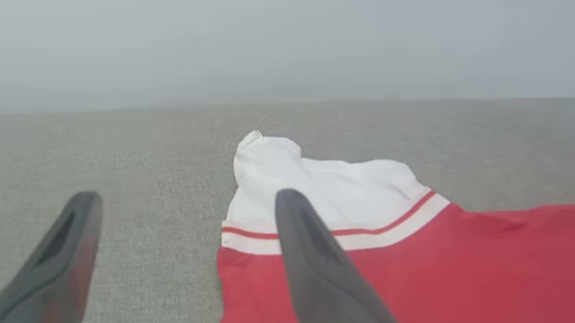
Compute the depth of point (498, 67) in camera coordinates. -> approx. 78.8cm
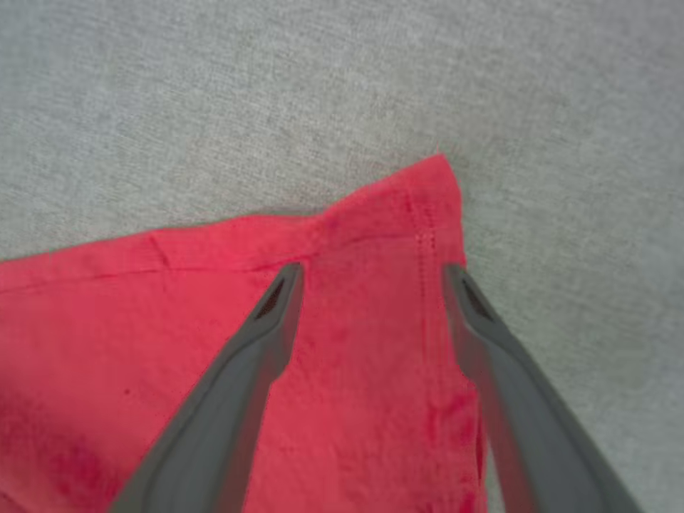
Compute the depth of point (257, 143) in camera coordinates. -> approx. 12.8cm
